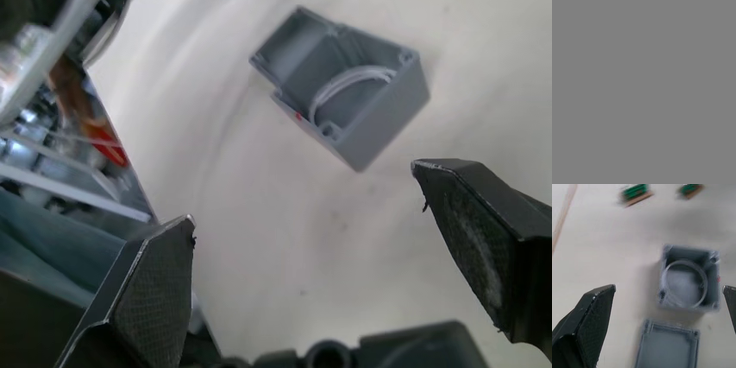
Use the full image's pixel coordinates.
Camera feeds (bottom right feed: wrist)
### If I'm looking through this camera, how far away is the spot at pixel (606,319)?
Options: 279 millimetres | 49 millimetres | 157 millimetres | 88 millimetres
88 millimetres

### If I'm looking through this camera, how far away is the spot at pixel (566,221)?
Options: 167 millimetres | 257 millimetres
257 millimetres

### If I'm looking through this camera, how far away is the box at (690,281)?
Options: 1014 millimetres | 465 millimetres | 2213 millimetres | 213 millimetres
213 millimetres

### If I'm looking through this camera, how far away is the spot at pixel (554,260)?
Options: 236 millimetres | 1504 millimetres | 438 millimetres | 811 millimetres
236 millimetres

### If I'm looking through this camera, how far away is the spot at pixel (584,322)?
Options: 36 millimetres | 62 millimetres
62 millimetres

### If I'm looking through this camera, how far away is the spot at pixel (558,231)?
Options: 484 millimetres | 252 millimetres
252 millimetres

